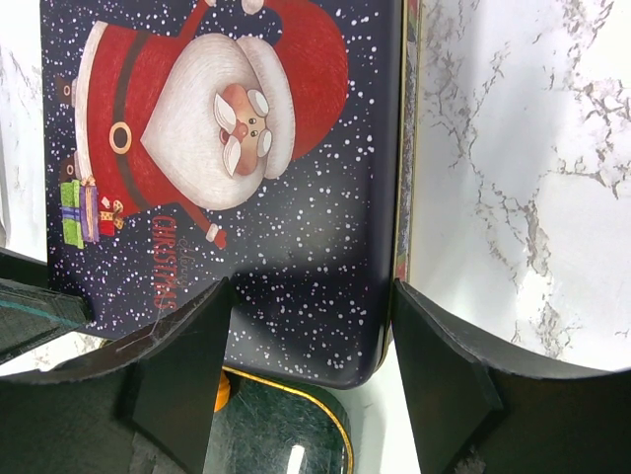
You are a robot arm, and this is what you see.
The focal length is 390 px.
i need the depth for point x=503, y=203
Around 16.6 cm.
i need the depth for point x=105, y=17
Around 16.1 cm.
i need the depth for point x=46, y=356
Around 32.2 cm.
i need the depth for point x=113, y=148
Around 16.6 cm.
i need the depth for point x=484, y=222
Around 17.0 cm.
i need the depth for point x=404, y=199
Around 14.2 cm.
